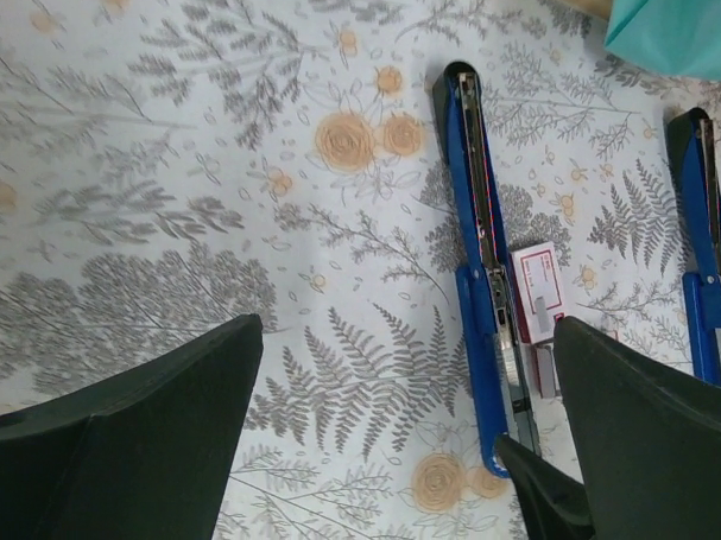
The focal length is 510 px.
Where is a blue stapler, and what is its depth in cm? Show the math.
Position in the image: (503, 404)
Edge pixels: (456, 273), (510, 265)
Apparent size = sqrt((510 - 456)**2 + (273 - 265)**2) = 55 px
Actual size ~ 3.7 cm
Distance = focal length * actual size / apparent size = 510 * 3.7 / 55 = 34.3 cm
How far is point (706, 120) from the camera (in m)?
0.420
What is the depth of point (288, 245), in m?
0.320
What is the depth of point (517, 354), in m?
0.346
